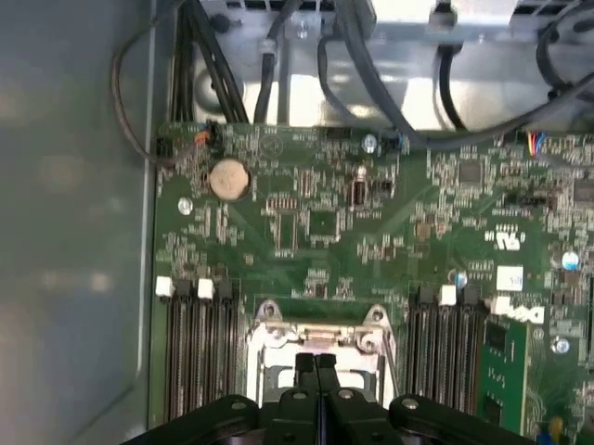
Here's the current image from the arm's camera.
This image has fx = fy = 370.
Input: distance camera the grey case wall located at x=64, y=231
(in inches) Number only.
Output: 5.0
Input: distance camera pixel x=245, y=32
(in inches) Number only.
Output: 8.2
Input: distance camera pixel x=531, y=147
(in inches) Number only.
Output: 6.6
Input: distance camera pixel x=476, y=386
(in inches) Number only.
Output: 7.1
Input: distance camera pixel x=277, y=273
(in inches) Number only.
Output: 7.5
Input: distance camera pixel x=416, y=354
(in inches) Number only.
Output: 7.3
